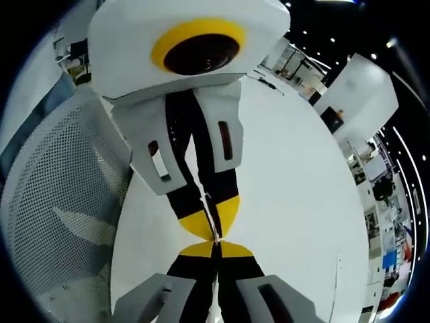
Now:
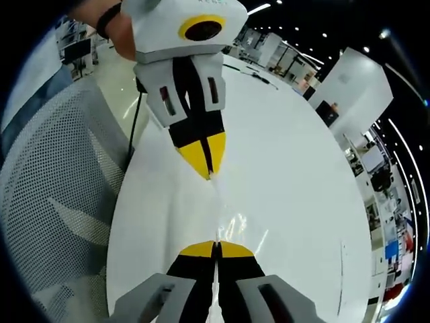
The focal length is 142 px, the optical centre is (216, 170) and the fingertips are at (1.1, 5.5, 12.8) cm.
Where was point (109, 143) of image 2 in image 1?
[112, 154]
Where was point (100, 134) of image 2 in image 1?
[102, 148]
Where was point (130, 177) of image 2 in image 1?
[135, 184]
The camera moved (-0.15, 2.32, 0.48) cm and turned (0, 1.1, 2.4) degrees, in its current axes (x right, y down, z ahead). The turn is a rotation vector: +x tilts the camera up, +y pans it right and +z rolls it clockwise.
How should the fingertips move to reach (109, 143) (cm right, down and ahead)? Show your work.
Match in image 1: (112, 154)
Lens distortion: too large to triangulate
Estimated depth: about 17.6 cm
Right of the camera: about -17.0 cm
Down from the camera: about -4.2 cm
From the fingertips = (right, down, depth) - fingertips = (-17.0, -4.2, 17.6) - (1.1, 5.5, 12.8) = (-18.1, -9.7, 4.8) cm
Between the fingers? no
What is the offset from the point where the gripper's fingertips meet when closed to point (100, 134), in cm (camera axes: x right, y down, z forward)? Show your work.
Match in image 1: (102, 148)
Lens distortion: too large to triangulate
Estimated depth: about 15.5 cm
Right of the camera: about -17.3 cm
Down from the camera: about -5.3 cm
From the fingertips = (right, down, depth) - fingertips = (-17.3, -5.3, 15.5) - (1.1, 5.5, 12.8) = (-18.4, -10.8, 2.7) cm
Between the fingers? no
